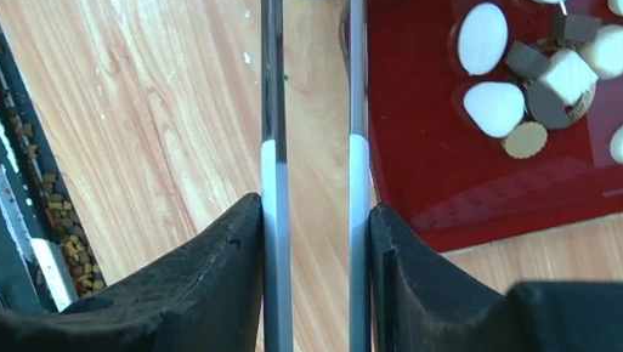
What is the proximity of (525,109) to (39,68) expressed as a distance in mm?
298

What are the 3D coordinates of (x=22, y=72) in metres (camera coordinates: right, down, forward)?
(-0.179, -0.065, 0.328)

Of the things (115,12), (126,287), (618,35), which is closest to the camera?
(126,287)

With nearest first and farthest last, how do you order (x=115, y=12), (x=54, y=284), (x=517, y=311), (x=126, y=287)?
(x=517, y=311) < (x=126, y=287) < (x=115, y=12) < (x=54, y=284)

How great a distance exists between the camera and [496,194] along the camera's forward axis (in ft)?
1.063

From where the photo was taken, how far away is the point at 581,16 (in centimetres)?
28.0

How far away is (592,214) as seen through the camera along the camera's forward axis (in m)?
0.315

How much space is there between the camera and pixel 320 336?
350 mm

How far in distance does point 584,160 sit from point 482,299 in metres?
0.282

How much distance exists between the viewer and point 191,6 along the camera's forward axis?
0.315 m

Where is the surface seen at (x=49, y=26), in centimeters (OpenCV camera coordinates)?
(-16.1, -9.3, 32.2)

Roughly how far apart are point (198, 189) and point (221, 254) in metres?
0.239

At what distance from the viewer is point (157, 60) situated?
1.057 feet

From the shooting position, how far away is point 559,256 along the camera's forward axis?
33.2 cm

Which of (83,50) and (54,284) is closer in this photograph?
(83,50)

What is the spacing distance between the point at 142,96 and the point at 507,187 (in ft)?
0.771

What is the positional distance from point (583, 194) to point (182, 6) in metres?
0.276

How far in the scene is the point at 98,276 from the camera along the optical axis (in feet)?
1.213

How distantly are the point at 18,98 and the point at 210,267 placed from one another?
30.0 cm

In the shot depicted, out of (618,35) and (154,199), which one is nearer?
(618,35)

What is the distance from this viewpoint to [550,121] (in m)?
0.300

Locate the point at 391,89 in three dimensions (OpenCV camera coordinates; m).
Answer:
(0.049, -0.053, 0.315)
